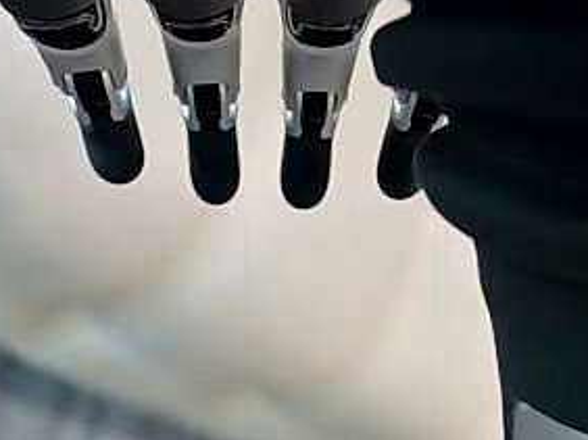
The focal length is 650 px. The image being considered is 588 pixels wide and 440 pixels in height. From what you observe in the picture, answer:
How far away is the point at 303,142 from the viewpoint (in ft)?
0.588

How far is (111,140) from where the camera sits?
16.5 cm

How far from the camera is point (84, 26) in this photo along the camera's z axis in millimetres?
128

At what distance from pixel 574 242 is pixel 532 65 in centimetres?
1.4

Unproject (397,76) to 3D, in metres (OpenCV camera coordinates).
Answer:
(0.010, -0.013, 0.065)

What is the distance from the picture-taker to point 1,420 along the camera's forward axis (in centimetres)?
60.9

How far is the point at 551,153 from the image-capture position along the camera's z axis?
0.176 ft

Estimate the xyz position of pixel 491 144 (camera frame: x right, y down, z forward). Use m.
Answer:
(0.017, -0.006, 0.059)

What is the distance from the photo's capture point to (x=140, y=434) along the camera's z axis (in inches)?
28.11

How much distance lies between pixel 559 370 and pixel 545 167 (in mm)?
18

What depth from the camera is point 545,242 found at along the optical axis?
0.176 feet

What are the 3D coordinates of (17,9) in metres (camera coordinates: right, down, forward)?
(-0.046, -0.035, 0.113)

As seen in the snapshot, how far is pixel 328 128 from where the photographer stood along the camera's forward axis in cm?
17.7

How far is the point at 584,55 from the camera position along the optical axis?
0.160 ft
